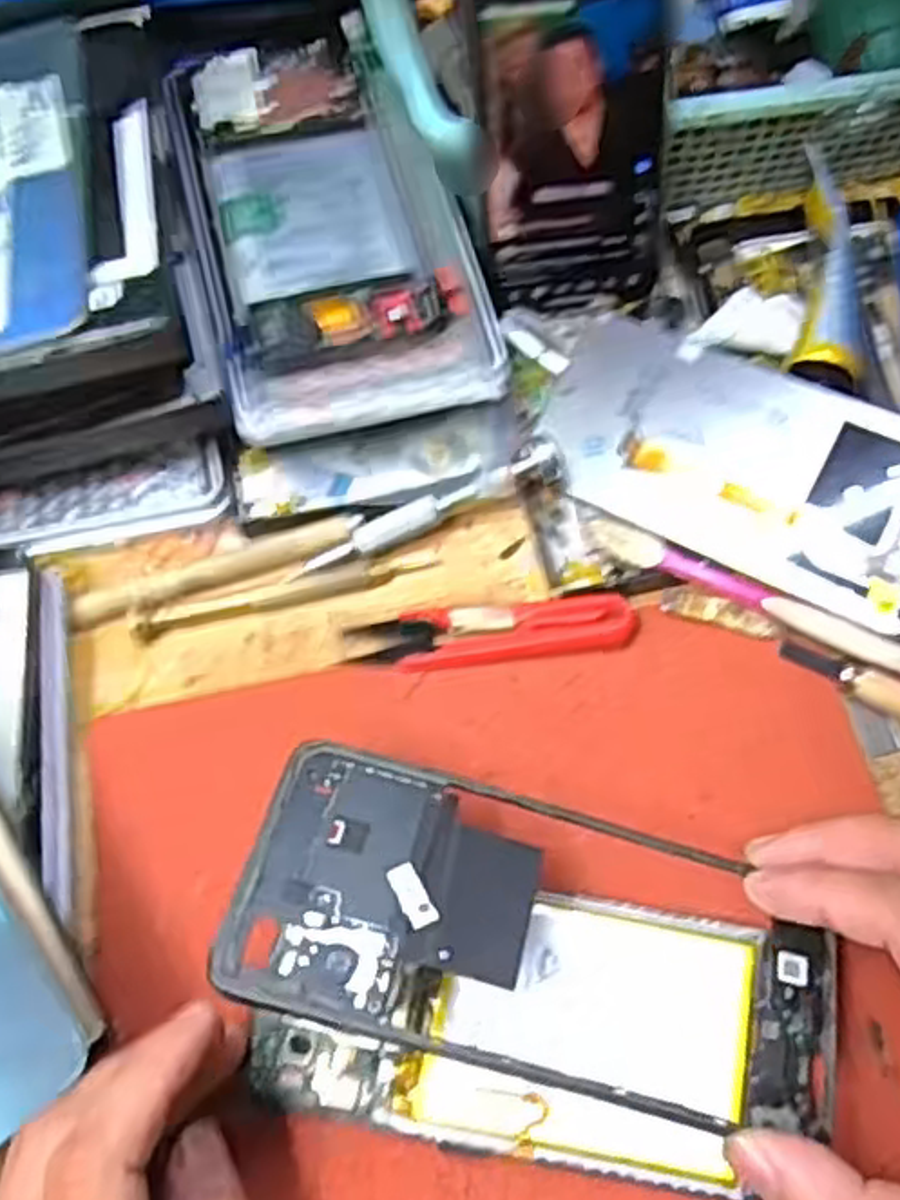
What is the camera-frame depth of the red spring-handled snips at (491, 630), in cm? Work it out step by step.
Opposite edges: (346, 651), (639, 618)
True size across the view ≈ 10.4 cm
Size in pixels = √((639 − 346)² + (651 − 618)²) = 295 px
Focal length ≈ 1080 px
Depth = focal length × true size ÷ size in pixels = 1080 × 10.4 ÷ 295 = 38.1 cm
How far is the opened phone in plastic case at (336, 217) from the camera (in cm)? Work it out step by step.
Opposite edges: (292, 49), (380, 427)
True size across the view ≈ 15.0 cm
Size in pixels = √((380 − 292)² + (427 − 49)²) = 388 px
Depth = focal length × true size ÷ size in pixels = 1080 × 15.0 ÷ 388 = 41.8 cm
